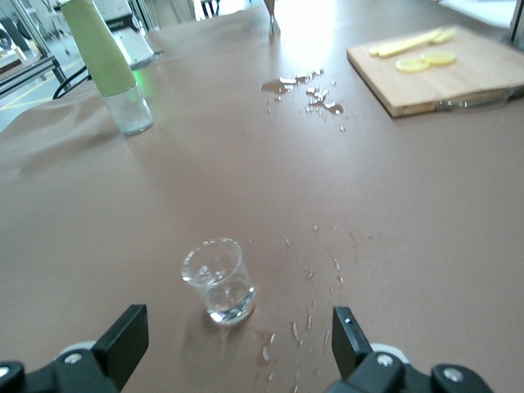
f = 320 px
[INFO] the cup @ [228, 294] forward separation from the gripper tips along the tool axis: 8.1 centimeters
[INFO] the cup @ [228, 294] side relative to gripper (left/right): Left
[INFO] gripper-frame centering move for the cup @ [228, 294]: Left by 1.6 centimeters; down by 2.5 centimeters
